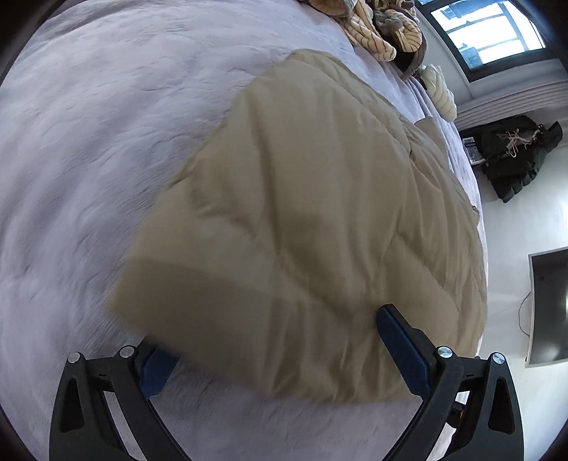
I need to know: is pixel (396,340) nearer the camera than pixel (389,89) is? Answer yes or no. -> Yes.
At what distance from the camera does the beige quilted garment located at (305,212) appear? Reply in plain English. -> The beige quilted garment located at (305,212) has a depth from the camera of 100 millimetres.
So how far is pixel (102,205) from the beige quilted garment located at (305,212)? Reply in plain English. -> The estimated distance from the beige quilted garment located at (305,212) to pixel (102,205) is 110 millimetres.
How far does pixel (293,147) lie from the point of view of this shot? Reply in plain English. -> The distance from the camera to pixel (293,147) is 101 millimetres.
how about pixel (328,226), is it farther than 200 millimetres from the camera
Answer yes or no. -> No.
Pixel (102,205) — depth? Reply in plain English. -> Measured from the camera, pixel (102,205) is 87 millimetres away.
I'd like to know which is nearer the camera: pixel (398,342) or pixel (371,391). Reply in plain English. -> Comparing pixel (398,342) with pixel (371,391), the nearer to the camera is pixel (398,342).
